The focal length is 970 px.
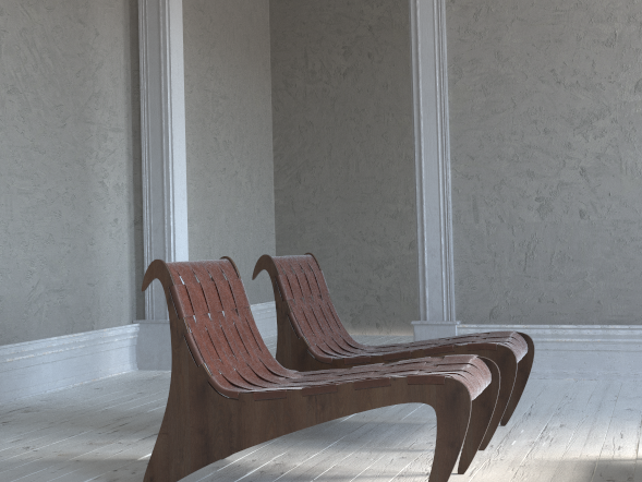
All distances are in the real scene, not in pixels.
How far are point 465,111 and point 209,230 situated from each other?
8.03 feet

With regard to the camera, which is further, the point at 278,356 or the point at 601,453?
the point at 278,356

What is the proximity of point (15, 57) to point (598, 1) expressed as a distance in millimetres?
3081

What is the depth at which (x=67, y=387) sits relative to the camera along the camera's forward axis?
17.3 ft

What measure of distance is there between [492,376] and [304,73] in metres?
5.47

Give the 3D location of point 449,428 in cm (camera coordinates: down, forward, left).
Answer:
(51, 264, -35)

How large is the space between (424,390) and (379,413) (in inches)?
65.3

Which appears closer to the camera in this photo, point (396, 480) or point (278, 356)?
point (396, 480)

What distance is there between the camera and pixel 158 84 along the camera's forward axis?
5.99 meters

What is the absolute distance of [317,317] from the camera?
12.9ft

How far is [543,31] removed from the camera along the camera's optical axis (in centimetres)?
524

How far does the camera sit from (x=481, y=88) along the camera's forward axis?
17.5 feet

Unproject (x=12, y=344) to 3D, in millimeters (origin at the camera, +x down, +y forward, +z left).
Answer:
(520, 4814, 1556)

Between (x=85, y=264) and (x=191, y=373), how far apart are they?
9.25ft

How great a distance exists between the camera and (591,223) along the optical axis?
5.16 metres

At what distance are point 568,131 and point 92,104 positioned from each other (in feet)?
8.91

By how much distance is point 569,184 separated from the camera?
5198mm

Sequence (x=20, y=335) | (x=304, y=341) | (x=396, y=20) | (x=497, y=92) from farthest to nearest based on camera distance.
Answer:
(x=396, y=20)
(x=497, y=92)
(x=20, y=335)
(x=304, y=341)

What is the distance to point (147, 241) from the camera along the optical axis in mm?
6011

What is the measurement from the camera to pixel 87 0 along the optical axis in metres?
5.62

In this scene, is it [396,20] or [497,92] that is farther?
[396,20]

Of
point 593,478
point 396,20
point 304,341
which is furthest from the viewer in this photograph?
point 396,20

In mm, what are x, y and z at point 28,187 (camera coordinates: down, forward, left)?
(-286, 5045, 1548)
